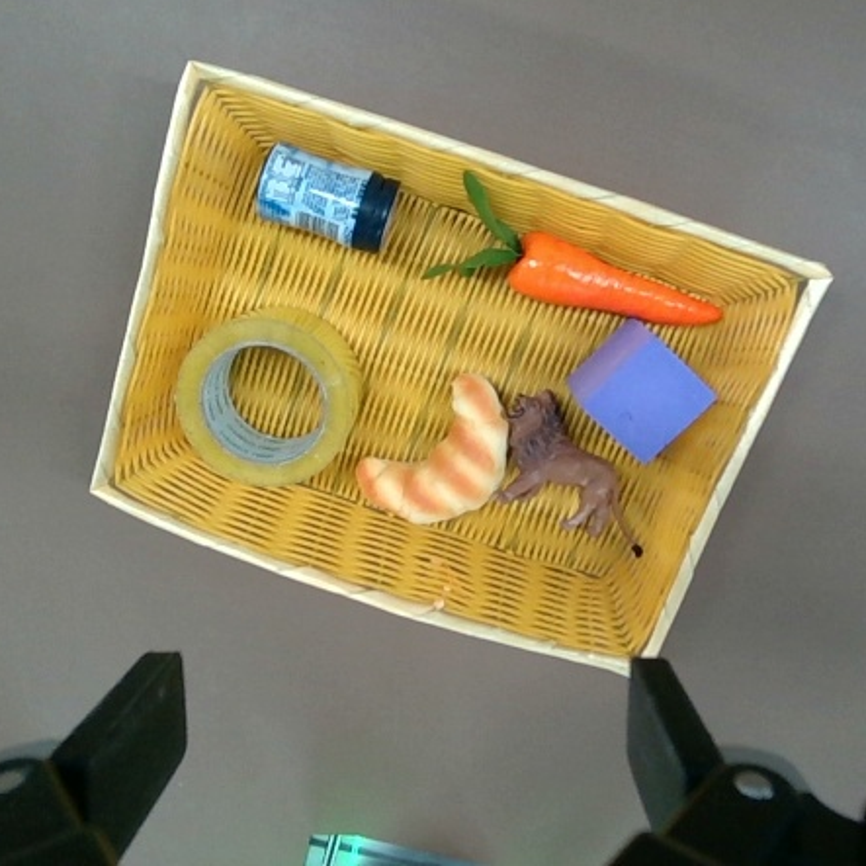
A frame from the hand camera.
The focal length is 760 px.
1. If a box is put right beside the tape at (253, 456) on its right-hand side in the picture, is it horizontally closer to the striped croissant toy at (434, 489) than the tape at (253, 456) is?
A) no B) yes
B) yes
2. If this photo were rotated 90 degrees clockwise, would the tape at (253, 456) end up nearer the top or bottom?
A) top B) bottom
A) top
